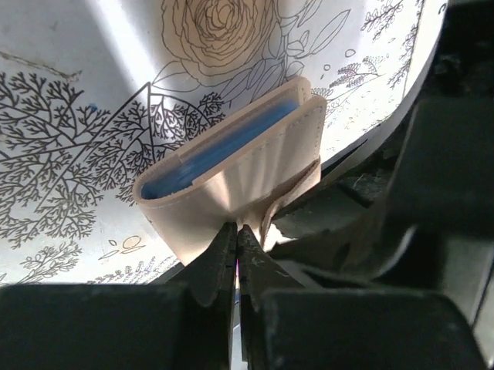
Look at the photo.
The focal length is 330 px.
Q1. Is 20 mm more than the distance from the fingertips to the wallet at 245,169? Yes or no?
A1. no

